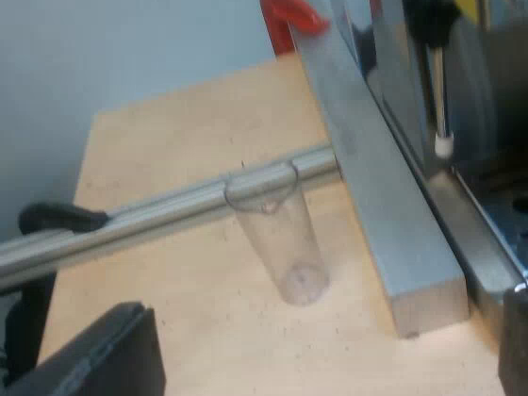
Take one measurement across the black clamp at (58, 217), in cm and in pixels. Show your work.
Actual size ≈ 8.9 cm
Edges: (18, 219), (108, 215)
Size in the image = √((108 - 18)² + (219 - 215)²) = 90 px
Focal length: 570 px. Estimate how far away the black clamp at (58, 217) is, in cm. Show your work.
Depth = focal length × actual size / size in the image = 570 × 8.9 / 90 = 56.4 cm
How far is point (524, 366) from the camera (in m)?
0.107
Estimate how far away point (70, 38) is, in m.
0.763
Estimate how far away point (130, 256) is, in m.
0.526
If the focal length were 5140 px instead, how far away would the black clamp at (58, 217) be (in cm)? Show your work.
Depth = focal length × actual size / size in the image = 5140 × 8.9 / 90 = 508.3 cm
